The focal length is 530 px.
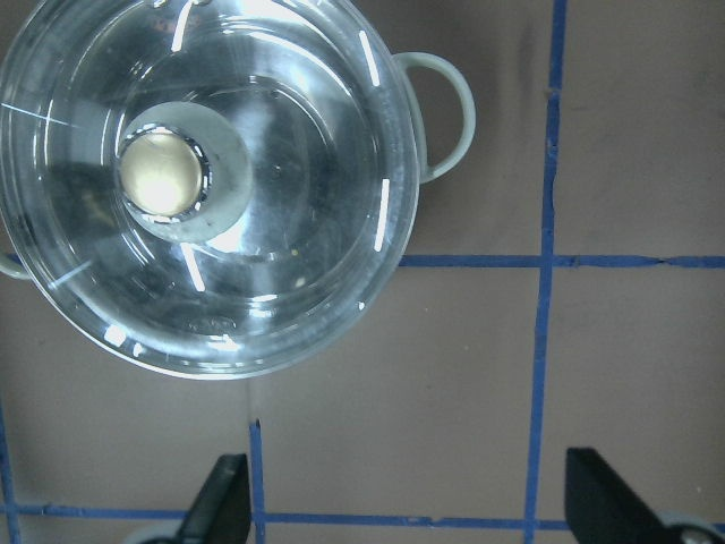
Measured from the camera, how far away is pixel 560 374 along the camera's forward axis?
44.5 cm

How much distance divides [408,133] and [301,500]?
0.351 m

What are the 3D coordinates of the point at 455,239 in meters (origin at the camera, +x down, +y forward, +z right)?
(-0.026, 0.429, 0.074)

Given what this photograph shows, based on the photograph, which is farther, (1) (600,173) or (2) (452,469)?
(2) (452,469)

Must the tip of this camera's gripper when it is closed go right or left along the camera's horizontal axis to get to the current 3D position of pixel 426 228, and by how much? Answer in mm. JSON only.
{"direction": "right", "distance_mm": 38}

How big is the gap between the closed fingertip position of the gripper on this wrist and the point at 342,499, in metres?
0.351

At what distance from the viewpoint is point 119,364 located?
465 millimetres

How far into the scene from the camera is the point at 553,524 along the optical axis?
47.0cm

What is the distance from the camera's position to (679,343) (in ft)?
1.428

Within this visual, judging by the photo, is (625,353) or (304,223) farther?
(625,353)

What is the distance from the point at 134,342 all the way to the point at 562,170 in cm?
33.4

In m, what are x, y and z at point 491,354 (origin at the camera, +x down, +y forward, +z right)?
(0.069, 0.445, 0.106)

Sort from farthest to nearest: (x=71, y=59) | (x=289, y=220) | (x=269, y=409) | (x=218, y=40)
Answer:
(x=269, y=409) → (x=289, y=220) → (x=218, y=40) → (x=71, y=59)

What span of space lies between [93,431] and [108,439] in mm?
15

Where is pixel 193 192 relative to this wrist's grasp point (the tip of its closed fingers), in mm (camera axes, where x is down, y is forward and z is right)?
(-94, 77, -89)

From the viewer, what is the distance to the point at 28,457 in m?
0.486

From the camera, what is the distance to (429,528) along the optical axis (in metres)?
0.477

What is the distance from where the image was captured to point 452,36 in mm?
401

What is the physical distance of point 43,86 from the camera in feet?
0.979

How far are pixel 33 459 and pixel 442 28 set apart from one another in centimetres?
52.1

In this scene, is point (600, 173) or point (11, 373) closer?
point (600, 173)

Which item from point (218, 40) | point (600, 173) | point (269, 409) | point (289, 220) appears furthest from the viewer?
point (269, 409)

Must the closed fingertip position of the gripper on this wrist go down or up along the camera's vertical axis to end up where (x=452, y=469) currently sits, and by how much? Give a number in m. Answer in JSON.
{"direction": "down", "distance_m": 0.117}

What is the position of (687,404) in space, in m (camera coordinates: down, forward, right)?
(0.112, 0.444, 0.272)

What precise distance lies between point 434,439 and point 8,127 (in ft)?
1.262

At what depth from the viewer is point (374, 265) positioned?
0.306 m
